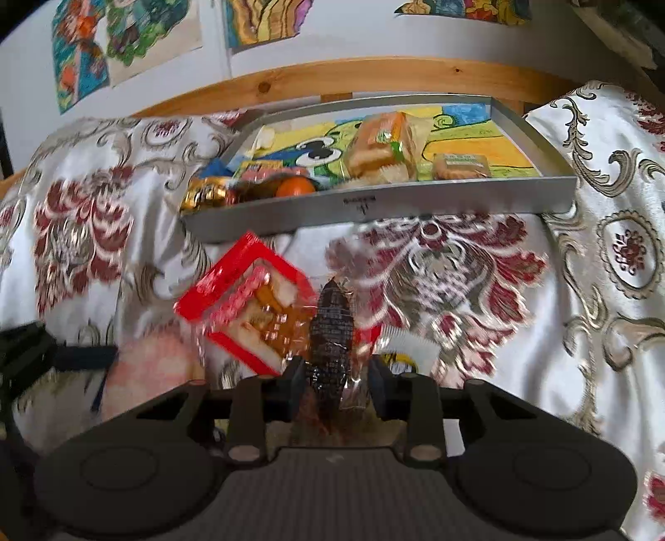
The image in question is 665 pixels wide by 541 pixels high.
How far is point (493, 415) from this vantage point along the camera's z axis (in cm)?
6.7

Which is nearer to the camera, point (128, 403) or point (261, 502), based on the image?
point (261, 502)

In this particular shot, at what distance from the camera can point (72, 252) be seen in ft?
0.741

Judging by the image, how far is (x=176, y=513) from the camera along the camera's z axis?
3.5 cm

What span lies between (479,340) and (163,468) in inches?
6.84

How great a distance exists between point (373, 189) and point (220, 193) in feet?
0.471

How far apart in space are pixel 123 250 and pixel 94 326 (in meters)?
0.079

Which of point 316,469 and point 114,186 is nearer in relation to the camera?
point 316,469

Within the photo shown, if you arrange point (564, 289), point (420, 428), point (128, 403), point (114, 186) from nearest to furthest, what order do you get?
point (420, 428)
point (128, 403)
point (564, 289)
point (114, 186)

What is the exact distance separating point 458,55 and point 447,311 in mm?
448

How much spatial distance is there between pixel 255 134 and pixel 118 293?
30.1 cm

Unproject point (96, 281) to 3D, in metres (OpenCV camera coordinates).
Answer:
(-0.226, -0.008, 0.227)

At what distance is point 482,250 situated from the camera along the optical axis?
194mm

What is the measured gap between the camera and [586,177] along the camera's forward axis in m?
0.210

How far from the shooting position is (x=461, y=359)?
0.169m

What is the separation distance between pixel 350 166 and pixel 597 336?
0.717ft

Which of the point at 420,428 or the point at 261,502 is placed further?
the point at 420,428

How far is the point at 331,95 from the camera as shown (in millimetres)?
386

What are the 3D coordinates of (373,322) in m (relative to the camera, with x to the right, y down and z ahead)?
(0.023, 0.020, 0.189)

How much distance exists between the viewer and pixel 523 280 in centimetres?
18.0

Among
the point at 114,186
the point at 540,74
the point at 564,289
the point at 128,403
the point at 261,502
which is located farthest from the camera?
the point at 540,74

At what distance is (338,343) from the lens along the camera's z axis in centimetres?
15.0

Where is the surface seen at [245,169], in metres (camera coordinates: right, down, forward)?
(-0.101, -0.133, 0.314)
